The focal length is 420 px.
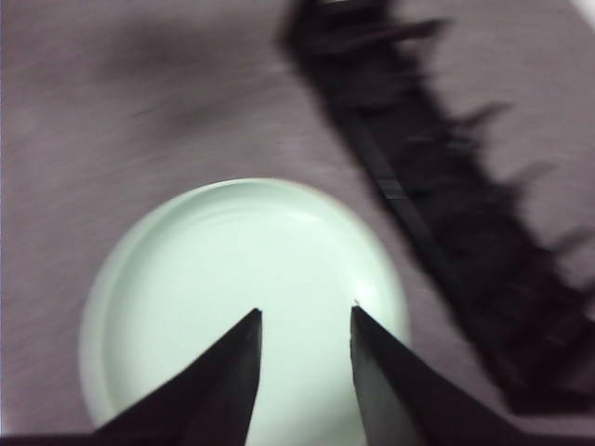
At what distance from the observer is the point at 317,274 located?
329 mm

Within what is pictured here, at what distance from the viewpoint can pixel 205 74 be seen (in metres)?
0.375

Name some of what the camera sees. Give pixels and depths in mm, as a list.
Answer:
- green plate [241,280]: 312 mm

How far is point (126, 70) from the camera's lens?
1.160ft

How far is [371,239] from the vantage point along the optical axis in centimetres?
35.7

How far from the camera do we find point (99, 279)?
286mm

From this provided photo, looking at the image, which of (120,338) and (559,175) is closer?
(120,338)

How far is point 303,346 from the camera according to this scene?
306 mm

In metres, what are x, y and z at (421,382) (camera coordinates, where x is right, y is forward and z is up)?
(0.022, 0.080, -0.031)

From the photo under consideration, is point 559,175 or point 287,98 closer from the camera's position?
point 287,98

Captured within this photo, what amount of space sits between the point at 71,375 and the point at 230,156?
0.636 feet

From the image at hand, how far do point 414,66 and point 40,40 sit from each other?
346mm

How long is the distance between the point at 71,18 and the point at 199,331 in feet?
0.939

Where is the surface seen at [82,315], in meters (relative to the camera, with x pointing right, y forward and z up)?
(-0.145, 0.275, -0.061)

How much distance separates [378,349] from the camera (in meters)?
0.093

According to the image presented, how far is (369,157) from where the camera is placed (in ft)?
1.234

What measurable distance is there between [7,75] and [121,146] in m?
0.101

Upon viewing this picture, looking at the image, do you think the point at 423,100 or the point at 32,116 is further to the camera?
the point at 423,100
